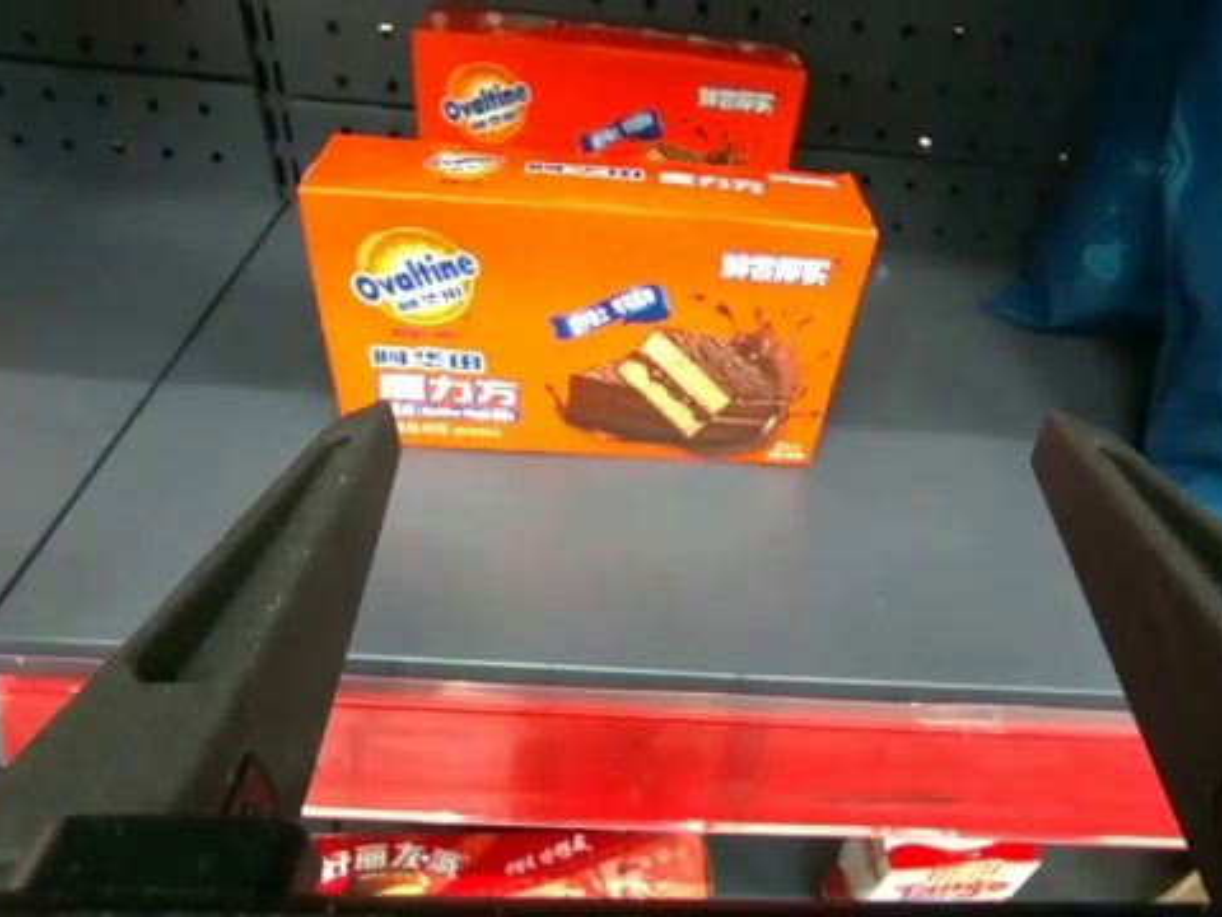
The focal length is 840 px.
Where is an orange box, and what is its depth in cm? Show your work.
Location: (579, 306)
Opposite edges: (316, 284), (849, 328)
Size in pixels = √((849 - 316)² + (328 - 284)²) = 535 px
Real size ≈ 17.2 cm
Distance = focal length · real size / size in pixels = 840 · 17.2 / 535 = 27.0 cm
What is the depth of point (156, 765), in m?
0.068
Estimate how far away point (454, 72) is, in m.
0.365
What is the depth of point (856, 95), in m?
0.418
